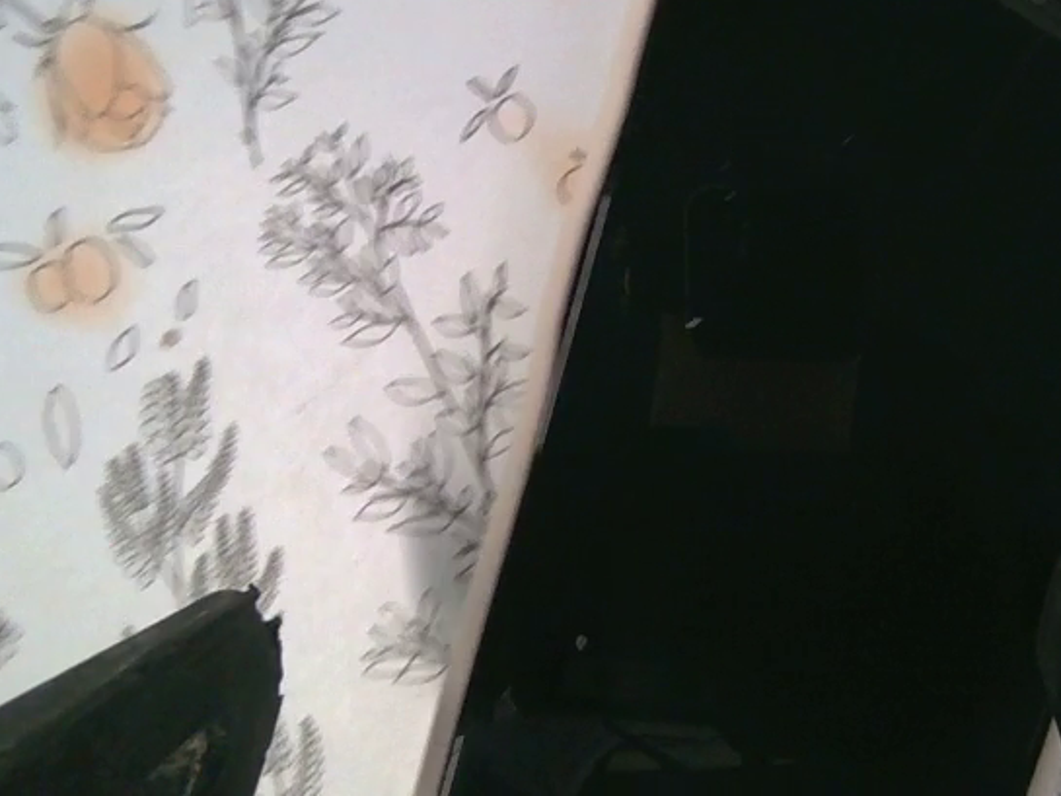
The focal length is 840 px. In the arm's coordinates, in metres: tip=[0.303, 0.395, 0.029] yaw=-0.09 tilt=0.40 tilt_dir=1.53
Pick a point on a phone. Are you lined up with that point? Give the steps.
Phone: pixel (937, 148)
Spot straight below the gripper: (679, 578)
Offset right in the image ≈ 0.034 m
Offset up in the image ≈ 0.057 m
Image right, in the arm's axes = (cos(yaw), sin(yaw)) = (cos(-0.09), sin(-0.09)) = (0.996, -0.090)
Image up, in the arm's axes = (-sin(yaw), cos(yaw)) = (0.090, 0.996)
Move = offset right × image right + offset up × image up = 0.034 × (0.996, -0.090) + 0.057 × (0.090, 0.996) = (0.039, 0.054) m
New position = tip + move = (0.303, 0.395) + (0.039, 0.054) = (0.342, 0.449) m
Length of the move = √(0.039² + 0.054²) = 0.067 m
Lined up (within 0.02 m)? 0.067 ≥ 0.02, so no
